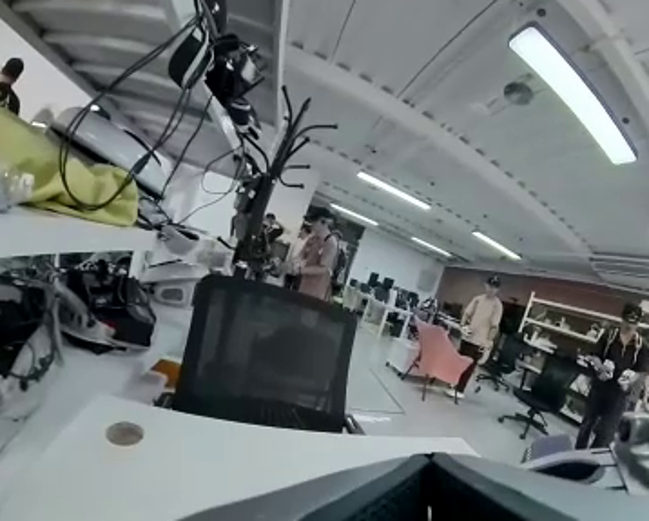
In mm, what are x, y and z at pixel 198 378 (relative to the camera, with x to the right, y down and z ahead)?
(-355, 297, 716)

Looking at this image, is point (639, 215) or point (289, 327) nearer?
point (289, 327)

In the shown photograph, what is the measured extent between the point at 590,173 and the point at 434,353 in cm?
257.6

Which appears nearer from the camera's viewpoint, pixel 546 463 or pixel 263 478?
pixel 546 463

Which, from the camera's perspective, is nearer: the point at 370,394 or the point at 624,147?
the point at 624,147

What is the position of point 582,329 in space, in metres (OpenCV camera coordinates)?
(3.976, 0.936, 2.924)

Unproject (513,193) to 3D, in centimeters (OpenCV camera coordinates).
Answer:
(222.4, -94.1, 284.8)

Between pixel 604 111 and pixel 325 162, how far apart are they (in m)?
4.41

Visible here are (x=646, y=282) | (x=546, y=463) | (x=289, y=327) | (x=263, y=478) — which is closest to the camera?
(x=546, y=463)

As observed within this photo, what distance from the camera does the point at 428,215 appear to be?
4.76 metres

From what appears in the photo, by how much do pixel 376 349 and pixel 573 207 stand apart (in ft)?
12.16

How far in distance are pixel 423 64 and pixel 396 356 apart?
3.33 metres

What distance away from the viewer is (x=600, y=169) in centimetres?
177.2

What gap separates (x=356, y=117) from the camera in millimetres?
3365

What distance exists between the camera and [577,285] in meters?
3.36

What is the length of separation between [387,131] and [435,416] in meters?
3.39

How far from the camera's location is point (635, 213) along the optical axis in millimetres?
1817

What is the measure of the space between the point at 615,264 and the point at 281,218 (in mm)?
5861

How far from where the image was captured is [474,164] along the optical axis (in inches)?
109.53

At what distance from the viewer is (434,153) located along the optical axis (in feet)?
10.66

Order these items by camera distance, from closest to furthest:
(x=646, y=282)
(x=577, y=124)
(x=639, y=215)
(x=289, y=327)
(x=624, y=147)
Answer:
1. (x=289, y=327)
2. (x=624, y=147)
3. (x=577, y=124)
4. (x=639, y=215)
5. (x=646, y=282)

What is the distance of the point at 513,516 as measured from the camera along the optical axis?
0.04 metres

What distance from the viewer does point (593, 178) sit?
1934mm
